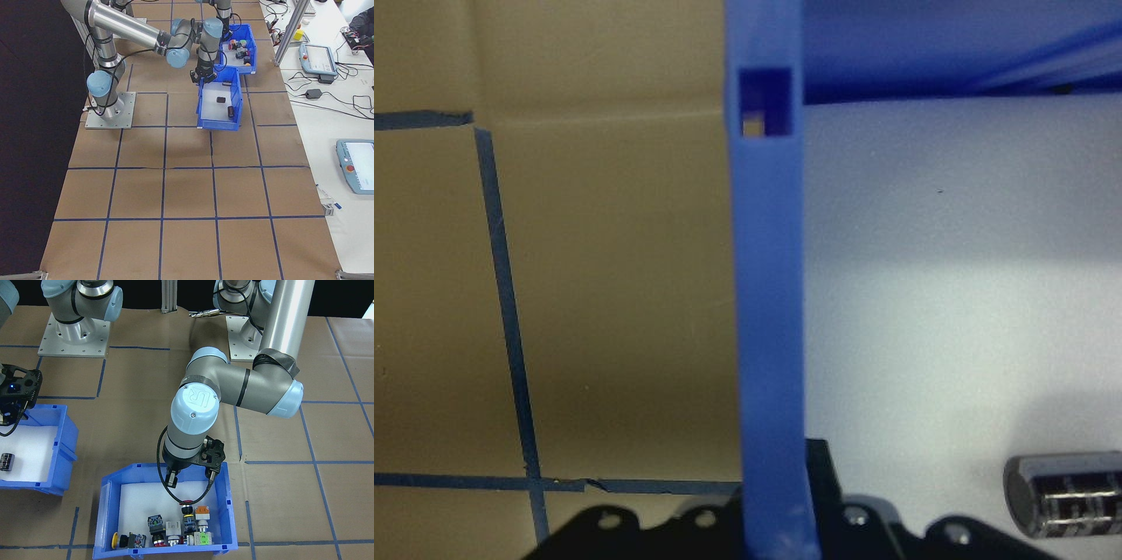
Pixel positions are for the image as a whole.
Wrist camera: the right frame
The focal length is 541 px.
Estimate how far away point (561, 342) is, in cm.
33.9
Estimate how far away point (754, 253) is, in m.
0.086
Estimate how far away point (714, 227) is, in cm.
31.4
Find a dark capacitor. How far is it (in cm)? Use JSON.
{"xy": [1064, 497], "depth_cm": 28.9}
